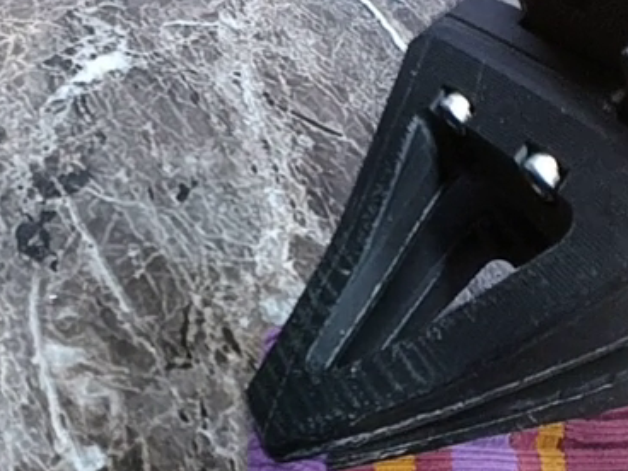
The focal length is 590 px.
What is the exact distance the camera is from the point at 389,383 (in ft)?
0.275

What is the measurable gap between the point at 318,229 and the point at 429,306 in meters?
0.043

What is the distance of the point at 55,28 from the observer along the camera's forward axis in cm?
14.7

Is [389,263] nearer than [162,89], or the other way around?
[389,263]

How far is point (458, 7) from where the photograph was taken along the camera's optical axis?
0.334ft

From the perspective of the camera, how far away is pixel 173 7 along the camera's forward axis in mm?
173

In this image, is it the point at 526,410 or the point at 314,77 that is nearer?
the point at 526,410

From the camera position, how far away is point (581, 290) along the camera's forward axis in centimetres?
6.8

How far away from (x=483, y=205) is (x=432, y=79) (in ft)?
0.098

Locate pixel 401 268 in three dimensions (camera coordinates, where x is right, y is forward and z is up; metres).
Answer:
(0.016, 0.106, -0.006)

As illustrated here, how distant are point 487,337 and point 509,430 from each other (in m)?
0.031

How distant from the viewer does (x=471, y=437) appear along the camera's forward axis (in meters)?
0.097

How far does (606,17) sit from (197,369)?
97 mm

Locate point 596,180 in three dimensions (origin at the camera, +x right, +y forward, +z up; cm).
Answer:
(3.8, 7.2, 0.8)

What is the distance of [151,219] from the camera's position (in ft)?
0.424

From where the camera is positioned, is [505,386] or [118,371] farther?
[118,371]

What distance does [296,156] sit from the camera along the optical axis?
0.529 feet

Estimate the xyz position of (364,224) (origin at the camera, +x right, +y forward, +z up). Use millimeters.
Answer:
(8, 99, 2)

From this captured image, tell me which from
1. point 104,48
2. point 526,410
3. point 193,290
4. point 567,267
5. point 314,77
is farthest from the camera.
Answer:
point 314,77

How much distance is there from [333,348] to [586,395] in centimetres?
4.5

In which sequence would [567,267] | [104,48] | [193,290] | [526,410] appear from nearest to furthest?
[567,267] → [526,410] → [193,290] → [104,48]

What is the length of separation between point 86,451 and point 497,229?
0.093m

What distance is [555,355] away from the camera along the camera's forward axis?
7.5 cm
